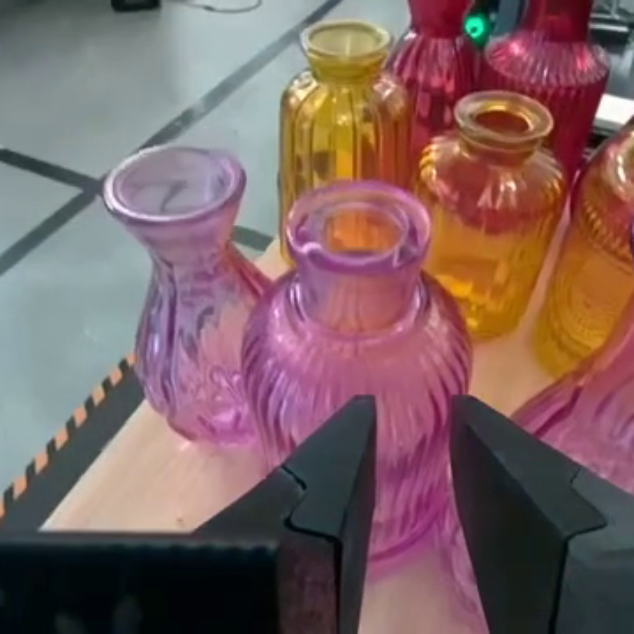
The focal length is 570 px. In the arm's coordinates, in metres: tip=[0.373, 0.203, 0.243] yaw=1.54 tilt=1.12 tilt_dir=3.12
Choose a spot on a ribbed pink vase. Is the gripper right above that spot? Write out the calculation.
Ribbed pink vase: pixel (356, 360)
Going straight down, the gripper lands at: (403, 606)
Error right in the picture ≈ -0.013 m
Error up in the picture ≈ 0.019 m
Picture right, in the arm's axes = (cos(yaw), sin(yaw)) = (cos(1.54), sin(1.54)) = (0.031, 1.000)
Picture up, in the arm's axes = (-sin(yaw), cos(yaw)) = (-1.000, 0.031)
Move = error right × picture right + error up × picture up = -0.013 × (0.031, 1.000) + 0.019 × (-1.000, 0.031) = (-0.019, -0.012) m
Goal = tip + move = (0.373, 0.203) + (-0.019, -0.012) = (0.354, 0.191) m
Length of the move = √((-0.019)² + (-0.012)²) = 0.022 m
Lined up (within 0.02 m)? 0.022 ≥ 0.02, so no
